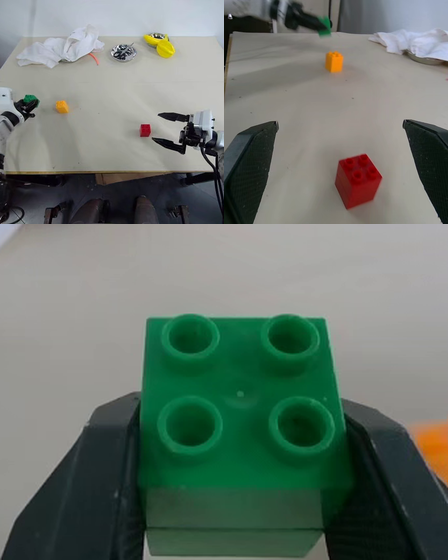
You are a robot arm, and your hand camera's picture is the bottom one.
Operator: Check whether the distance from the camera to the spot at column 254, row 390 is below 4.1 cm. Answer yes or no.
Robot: no
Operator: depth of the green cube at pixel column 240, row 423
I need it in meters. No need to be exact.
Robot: 0.08 m
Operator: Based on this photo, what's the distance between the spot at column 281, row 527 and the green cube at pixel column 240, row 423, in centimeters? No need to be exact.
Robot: 2 cm
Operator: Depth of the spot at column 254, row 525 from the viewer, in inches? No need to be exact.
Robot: 4 in
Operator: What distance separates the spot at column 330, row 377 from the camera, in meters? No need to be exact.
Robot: 0.09 m
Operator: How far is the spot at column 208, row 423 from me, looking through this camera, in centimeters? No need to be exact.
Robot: 8 cm
